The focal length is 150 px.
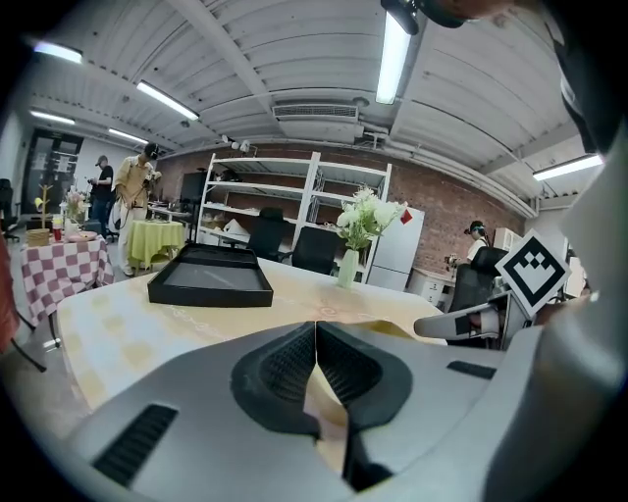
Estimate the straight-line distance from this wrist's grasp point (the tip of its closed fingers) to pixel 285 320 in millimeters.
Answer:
159

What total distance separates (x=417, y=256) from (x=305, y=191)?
2062 mm

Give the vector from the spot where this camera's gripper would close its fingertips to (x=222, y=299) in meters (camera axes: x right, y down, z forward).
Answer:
(-0.161, 0.029, 0.110)

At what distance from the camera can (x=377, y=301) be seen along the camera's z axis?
1.320 feet

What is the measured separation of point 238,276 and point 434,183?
120.48 inches

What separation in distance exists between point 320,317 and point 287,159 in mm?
2154

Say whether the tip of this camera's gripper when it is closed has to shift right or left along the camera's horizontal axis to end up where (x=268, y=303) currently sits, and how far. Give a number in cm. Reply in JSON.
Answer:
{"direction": "left", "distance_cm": 9.3}

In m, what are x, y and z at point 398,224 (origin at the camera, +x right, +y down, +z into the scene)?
(1.061, -0.331, 1.672)

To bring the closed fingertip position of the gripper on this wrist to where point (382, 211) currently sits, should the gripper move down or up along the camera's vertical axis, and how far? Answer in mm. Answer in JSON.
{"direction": "up", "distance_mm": 148}

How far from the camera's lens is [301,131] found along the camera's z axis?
6.811 feet

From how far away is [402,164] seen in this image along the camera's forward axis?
209.0cm

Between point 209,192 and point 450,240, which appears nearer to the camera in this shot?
point 450,240

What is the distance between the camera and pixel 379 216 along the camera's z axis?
332 millimetres

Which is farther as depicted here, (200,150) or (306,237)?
(200,150)

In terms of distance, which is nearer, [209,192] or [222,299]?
[222,299]

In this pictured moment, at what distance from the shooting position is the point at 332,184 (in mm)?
2350

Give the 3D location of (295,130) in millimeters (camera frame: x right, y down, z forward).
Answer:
(-290, -2009, 2072)

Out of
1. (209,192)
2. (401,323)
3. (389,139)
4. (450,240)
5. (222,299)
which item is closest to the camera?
(222,299)

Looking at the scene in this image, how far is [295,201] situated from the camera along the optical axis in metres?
2.510

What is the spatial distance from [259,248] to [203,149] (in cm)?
348.9

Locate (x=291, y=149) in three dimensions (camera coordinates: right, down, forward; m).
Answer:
(-0.398, -1.899, 2.445)

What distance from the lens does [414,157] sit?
182.0cm

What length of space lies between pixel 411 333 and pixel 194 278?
0.484m

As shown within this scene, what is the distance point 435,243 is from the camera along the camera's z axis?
209.1 centimetres

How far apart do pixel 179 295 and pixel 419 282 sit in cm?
243.5

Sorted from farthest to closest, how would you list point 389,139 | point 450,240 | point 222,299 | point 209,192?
1. point 209,192
2. point 450,240
3. point 389,139
4. point 222,299

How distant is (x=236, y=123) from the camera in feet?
7.494
